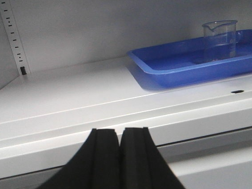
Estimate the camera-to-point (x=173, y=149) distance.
257 mm.
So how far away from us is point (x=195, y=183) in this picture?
267 mm.
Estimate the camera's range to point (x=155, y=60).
515 mm.
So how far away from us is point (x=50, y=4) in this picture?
578 mm.
